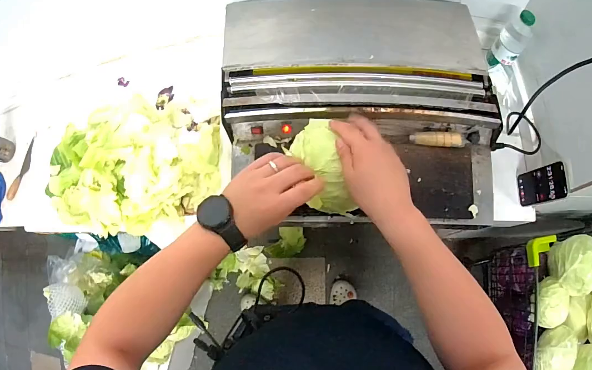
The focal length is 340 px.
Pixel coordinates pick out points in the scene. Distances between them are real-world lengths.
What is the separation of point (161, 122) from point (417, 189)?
52.8 cm

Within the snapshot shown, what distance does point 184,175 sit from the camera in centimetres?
68.0

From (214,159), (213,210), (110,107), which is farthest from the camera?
(110,107)

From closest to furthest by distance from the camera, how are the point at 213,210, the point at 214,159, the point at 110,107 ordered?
the point at 213,210
the point at 214,159
the point at 110,107

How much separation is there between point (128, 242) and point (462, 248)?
143.4 centimetres

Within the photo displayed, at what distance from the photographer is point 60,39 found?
2.874ft

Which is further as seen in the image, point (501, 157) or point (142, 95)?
point (142, 95)

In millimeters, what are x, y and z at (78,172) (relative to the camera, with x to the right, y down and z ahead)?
(-490, -45, 662)

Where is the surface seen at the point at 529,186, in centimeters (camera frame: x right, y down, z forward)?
(52.7, -2.1, 63.1)

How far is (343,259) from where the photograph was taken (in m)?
1.423

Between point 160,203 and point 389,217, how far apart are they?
0.472 m

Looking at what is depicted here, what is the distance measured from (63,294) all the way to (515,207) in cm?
143.3

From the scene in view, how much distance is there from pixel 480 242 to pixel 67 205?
1651 mm

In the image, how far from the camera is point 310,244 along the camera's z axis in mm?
1454

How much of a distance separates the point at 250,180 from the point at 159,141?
1.232ft

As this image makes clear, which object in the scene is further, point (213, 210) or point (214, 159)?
point (214, 159)

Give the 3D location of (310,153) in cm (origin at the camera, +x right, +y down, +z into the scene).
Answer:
(2.0, -4.2, 46.2)

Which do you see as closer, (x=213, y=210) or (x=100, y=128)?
(x=213, y=210)

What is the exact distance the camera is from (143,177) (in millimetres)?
679

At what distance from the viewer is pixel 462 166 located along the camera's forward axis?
56.1 cm

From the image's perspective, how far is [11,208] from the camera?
77.5cm

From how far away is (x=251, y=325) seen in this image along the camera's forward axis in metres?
0.447

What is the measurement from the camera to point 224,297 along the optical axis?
1452mm
